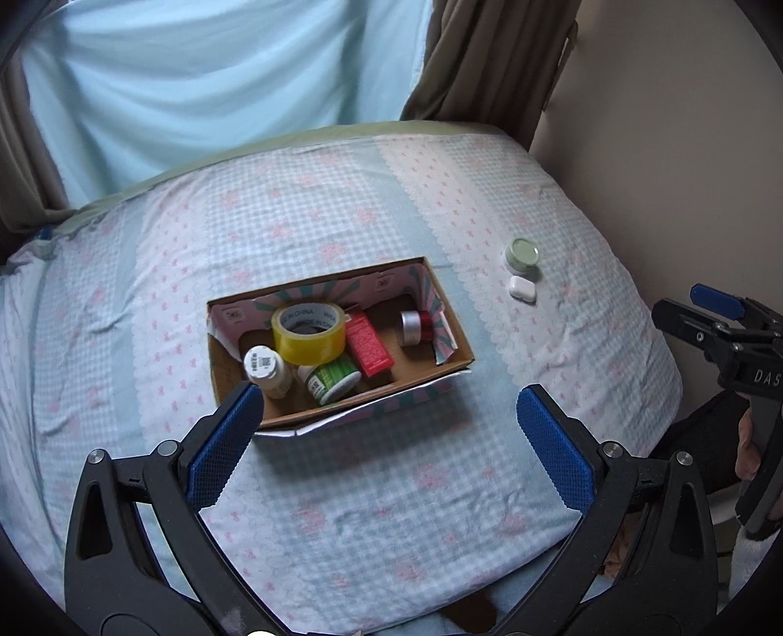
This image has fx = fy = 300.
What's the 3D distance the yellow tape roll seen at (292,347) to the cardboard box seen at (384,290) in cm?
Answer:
17.4 centimeters
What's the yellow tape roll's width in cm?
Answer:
8.8 centimeters
